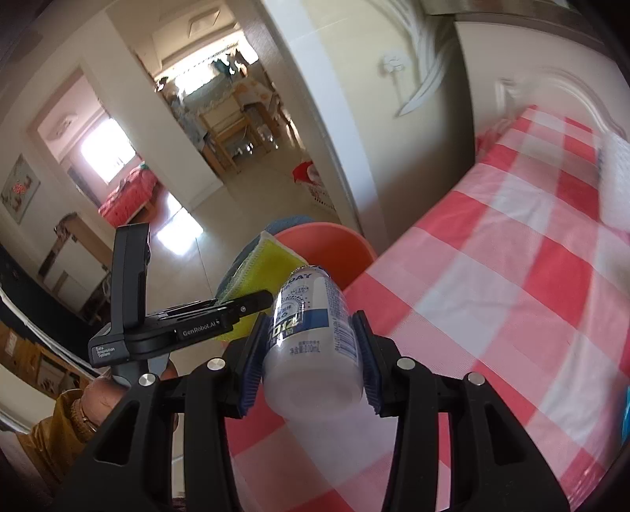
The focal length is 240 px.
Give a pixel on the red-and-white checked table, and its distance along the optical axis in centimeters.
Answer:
(492, 276), 12.9 centimeters

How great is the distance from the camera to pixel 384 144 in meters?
0.410

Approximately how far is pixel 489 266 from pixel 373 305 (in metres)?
0.089

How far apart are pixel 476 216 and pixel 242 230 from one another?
1.414 metres

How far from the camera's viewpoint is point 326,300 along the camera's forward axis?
105 mm

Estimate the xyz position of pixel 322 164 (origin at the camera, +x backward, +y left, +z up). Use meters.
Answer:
(-0.482, -0.023, 0.196)

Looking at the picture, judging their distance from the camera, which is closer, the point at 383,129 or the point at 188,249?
the point at 383,129

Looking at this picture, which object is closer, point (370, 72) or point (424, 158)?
point (370, 72)

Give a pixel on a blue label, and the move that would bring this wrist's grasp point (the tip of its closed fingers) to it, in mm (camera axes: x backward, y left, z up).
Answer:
(317,320), offset (37, -1, 12)

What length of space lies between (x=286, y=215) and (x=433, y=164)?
94.9 cm

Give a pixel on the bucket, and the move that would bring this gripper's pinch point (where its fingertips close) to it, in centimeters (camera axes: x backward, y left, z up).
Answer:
(335, 244), offset (-21.6, -3.2, 5.4)

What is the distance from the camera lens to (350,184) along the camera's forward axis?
0.374 m

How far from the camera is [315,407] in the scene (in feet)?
0.263

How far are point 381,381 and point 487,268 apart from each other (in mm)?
122

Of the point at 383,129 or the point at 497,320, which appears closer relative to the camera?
the point at 497,320

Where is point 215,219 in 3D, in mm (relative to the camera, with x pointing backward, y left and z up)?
(-1726, 739, 283)

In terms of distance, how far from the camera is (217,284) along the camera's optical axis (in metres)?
1.226

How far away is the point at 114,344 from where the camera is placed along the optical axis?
12.2 centimetres

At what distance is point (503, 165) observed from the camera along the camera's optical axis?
6.88 inches

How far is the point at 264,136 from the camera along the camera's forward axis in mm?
2227
